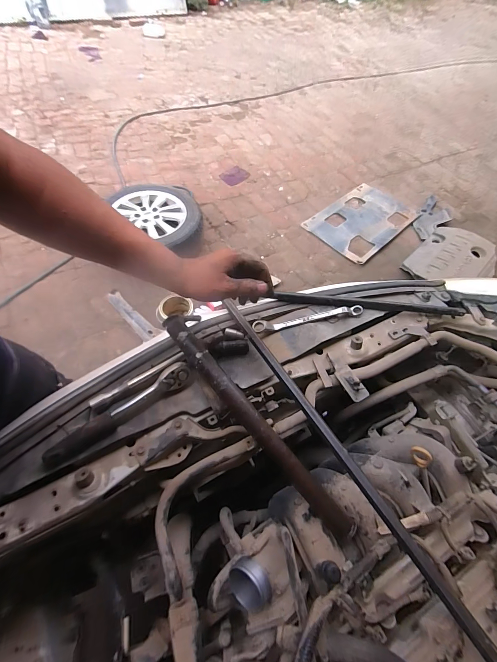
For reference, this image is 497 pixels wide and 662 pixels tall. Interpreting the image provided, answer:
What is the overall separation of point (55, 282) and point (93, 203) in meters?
1.52

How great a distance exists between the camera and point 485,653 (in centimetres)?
33.1

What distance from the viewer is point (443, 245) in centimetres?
182.5

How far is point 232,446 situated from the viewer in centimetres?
50.0

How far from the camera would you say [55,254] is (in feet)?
5.67

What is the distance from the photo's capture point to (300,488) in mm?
479

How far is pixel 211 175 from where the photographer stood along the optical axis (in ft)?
7.36

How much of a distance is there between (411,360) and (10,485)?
0.81 m

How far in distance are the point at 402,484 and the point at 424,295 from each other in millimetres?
399

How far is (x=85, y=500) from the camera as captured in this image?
1.467 ft

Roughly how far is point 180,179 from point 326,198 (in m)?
1.06

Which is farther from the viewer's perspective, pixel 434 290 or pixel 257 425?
pixel 434 290

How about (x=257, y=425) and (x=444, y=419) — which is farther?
(x=444, y=419)

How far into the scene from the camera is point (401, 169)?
2361 mm

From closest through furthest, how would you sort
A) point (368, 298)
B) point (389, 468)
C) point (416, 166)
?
point (389, 468)
point (368, 298)
point (416, 166)

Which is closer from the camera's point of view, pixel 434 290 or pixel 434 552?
pixel 434 552

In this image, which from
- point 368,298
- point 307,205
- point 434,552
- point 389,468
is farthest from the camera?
point 307,205

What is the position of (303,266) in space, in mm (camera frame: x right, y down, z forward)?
(331, -387, 1858)

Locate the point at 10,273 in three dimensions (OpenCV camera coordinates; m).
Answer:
(-1.310, -0.318, 1.697)

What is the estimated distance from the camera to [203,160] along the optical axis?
2.35 metres

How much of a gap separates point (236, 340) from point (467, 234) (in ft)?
6.28

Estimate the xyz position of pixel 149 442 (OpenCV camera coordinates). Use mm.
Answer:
(-158, 179, 493)

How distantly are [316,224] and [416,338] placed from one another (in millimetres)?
1552
